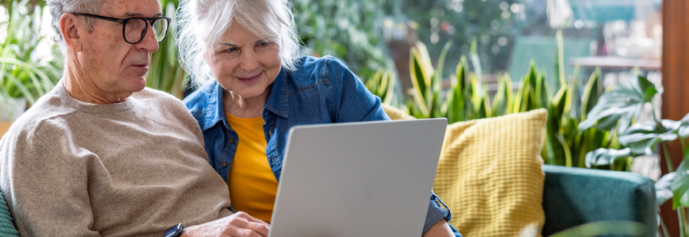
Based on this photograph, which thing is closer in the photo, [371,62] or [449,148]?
[449,148]

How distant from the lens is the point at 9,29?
2.32m

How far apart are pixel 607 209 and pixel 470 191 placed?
37 centimetres

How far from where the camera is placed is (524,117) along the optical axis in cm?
217

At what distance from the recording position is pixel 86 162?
4.29ft

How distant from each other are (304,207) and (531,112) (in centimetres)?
125

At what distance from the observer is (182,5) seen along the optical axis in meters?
1.77

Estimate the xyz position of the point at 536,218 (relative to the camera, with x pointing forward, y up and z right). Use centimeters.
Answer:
(206, -28, 54)

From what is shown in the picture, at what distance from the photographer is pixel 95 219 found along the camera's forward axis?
53.3 inches

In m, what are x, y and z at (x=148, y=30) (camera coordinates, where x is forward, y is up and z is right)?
(1.47, 0.17, -0.39)

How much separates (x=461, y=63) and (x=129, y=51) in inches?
60.5

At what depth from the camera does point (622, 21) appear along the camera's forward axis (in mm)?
3123

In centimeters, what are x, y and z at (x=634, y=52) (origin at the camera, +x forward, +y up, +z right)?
(308, 28, 121)

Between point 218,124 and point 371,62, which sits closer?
point 218,124

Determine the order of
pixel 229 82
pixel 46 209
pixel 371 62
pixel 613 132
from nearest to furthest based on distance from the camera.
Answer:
pixel 46 209, pixel 229 82, pixel 613 132, pixel 371 62

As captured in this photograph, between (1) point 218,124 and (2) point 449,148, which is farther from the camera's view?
(2) point 449,148

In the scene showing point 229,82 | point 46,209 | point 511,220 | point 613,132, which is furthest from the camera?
point 613,132

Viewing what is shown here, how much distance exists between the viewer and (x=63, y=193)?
1.27 m

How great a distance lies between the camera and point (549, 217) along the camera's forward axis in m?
2.15

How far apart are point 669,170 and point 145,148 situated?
2055 mm

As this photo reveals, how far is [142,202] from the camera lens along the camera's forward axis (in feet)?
4.55

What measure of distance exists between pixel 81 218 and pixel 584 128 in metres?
1.67

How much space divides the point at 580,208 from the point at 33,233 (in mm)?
1451
